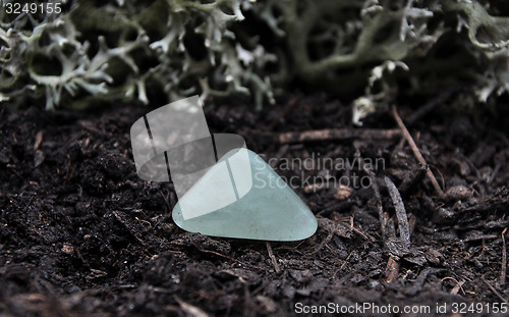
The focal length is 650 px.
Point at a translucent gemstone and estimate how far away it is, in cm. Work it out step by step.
Position in the image: (244, 202)
Endpoints: (185, 194), (314, 215)
Apparent size = sqrt((314 - 185)^2 + (215 - 194)^2) = 131 px
Physical size ≈ 2.3 cm
Depth = focal length * physical size / apparent size = 650 * 2.3 / 131 = 11.4 cm
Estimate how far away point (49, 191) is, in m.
0.118
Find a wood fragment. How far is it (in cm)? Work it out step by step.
Position in the image: (336, 135)
Endpoints: (274, 137), (400, 131)
Apparent size = sqrt((400 - 274)^2 + (137 - 131)^2) = 126 px
Physical size ≈ 2.6 cm
Depth = focal length * physical size / apparent size = 650 * 2.6 / 126 = 13.4 cm
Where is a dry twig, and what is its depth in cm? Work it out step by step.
Position in the image: (416, 151)
Endpoints: (392, 107), (442, 196)
Apparent size = sqrt((442 - 392)^2 + (196 - 107)^2) = 102 px
Physical size ≈ 2.0 cm
Depth = focal length * physical size / apparent size = 650 * 2.0 / 102 = 12.7 cm
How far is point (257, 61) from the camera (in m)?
0.142
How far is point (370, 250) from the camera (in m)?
0.112
